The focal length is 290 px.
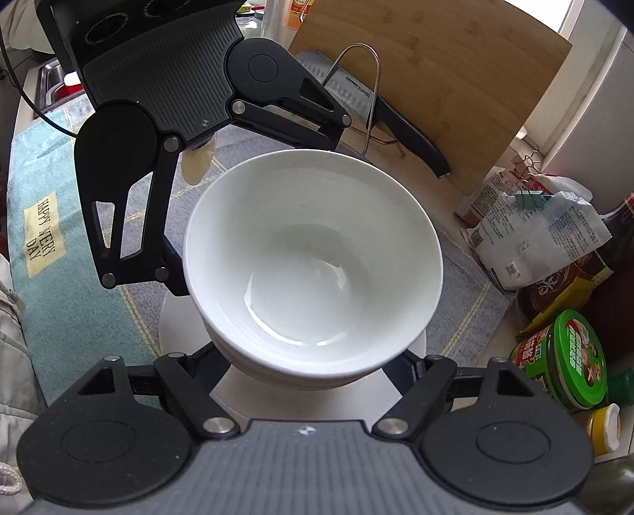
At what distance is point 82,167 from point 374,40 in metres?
0.38

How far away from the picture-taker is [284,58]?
0.13m

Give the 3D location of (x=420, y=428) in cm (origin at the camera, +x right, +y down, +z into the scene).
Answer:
(2.6, 3.6, 5.7)

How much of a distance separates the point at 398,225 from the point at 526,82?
280mm

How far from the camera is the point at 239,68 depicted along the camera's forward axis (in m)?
0.12

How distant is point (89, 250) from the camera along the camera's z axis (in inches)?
9.09

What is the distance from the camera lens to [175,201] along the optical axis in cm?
28.1

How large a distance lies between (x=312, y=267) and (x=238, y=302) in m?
0.04

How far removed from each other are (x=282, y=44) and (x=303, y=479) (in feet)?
1.95

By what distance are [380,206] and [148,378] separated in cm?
12.3

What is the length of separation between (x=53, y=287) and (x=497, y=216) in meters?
0.47

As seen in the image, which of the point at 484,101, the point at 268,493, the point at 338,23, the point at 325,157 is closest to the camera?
the point at 268,493

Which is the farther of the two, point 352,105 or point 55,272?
point 352,105

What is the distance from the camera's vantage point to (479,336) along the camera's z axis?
253 millimetres

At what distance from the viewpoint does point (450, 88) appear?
26.6 cm

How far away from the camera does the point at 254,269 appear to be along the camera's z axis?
0.14 m

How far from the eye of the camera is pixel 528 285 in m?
0.26

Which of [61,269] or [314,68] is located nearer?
[61,269]

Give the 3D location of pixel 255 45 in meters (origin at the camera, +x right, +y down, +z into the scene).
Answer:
(-0.027, -0.121, 0.123)

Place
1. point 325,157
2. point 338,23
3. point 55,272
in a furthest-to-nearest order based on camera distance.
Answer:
point 338,23 > point 55,272 > point 325,157

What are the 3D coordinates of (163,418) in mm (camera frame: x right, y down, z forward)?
(-31, 33, 54)

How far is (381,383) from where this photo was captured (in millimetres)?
176

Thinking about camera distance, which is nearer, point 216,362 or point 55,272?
point 216,362
